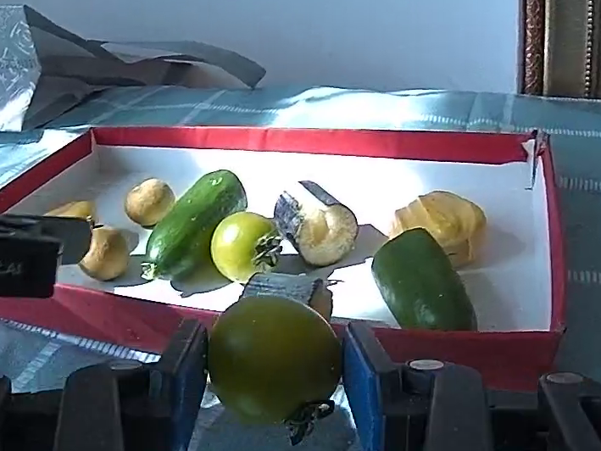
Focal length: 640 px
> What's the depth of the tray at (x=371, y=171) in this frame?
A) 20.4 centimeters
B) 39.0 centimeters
B)
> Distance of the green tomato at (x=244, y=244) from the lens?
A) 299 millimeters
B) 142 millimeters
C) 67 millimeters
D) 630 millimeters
A)
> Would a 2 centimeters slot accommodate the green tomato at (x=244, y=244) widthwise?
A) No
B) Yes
A)
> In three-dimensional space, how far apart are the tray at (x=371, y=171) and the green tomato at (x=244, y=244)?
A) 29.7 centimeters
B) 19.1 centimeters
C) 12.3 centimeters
C)
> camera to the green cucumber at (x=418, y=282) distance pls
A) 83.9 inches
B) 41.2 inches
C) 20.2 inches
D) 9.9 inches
D)
